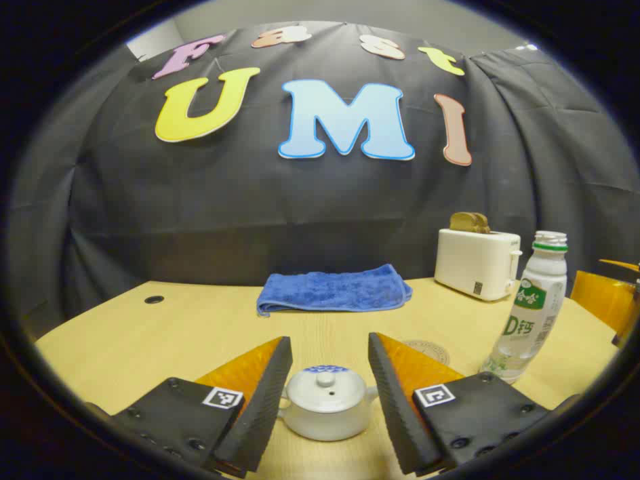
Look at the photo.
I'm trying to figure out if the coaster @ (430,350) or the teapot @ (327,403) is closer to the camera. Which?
The teapot
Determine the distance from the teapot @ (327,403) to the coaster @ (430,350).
Approx. 22.9cm
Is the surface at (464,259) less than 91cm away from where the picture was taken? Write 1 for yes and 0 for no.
1
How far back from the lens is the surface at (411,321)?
Approx. 35.7cm
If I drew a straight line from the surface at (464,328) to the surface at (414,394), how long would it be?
Approx. 33.7cm
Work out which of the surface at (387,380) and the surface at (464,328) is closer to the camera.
The surface at (387,380)
